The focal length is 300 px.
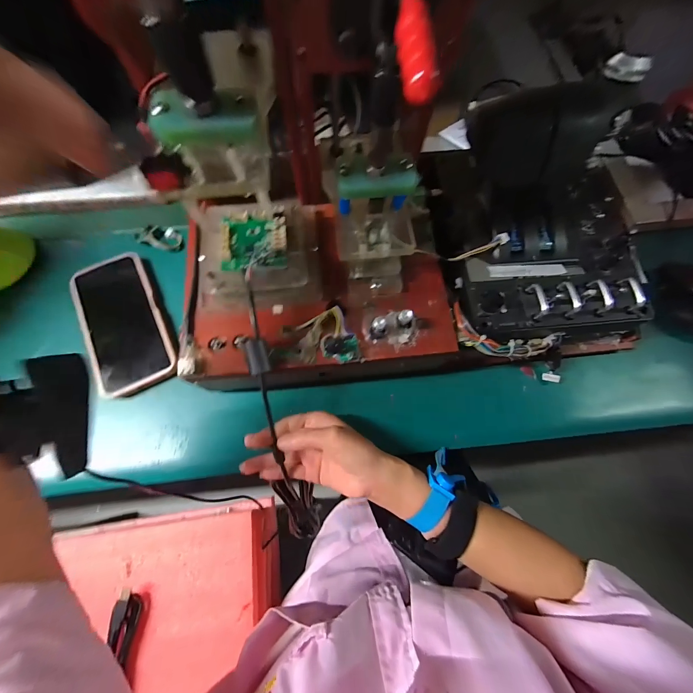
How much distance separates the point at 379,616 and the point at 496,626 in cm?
8.1

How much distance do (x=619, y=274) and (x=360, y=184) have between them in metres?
0.274

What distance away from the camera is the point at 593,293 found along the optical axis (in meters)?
0.281

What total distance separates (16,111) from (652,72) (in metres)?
0.985

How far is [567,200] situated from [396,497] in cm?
36.3

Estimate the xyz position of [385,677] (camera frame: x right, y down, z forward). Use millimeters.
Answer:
(25, 210, 193)

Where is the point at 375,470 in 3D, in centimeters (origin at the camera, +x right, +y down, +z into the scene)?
(2.5, 10.8, 26.3)

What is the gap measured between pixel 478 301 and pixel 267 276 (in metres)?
0.199

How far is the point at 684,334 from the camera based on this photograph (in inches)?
14.48

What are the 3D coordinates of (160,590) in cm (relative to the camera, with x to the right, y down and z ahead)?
(-25.3, 33.3, 41.4)

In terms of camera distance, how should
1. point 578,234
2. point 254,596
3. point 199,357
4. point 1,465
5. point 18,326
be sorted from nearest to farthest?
point 1,465
point 199,357
point 578,234
point 18,326
point 254,596

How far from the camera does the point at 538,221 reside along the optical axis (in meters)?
0.319

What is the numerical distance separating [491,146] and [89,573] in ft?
2.406

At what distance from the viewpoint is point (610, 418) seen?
0.356 metres

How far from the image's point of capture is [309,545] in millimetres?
515

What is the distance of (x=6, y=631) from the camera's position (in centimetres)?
15.6

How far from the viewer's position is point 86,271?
377 mm

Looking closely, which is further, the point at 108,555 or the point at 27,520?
the point at 108,555

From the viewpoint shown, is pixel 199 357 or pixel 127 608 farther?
pixel 127 608

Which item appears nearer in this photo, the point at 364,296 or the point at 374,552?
the point at 364,296

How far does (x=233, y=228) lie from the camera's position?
0.915ft

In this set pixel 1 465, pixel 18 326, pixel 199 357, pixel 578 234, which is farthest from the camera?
pixel 18 326

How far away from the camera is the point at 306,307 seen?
11.24 inches
